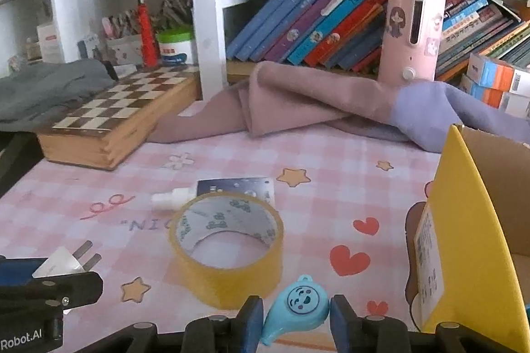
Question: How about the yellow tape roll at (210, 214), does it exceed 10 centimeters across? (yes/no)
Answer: no

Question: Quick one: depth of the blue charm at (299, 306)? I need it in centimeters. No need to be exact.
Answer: about 15 centimeters

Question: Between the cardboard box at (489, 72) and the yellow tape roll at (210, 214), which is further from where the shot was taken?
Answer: the cardboard box

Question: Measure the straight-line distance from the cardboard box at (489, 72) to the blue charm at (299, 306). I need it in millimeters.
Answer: about 474 millimeters

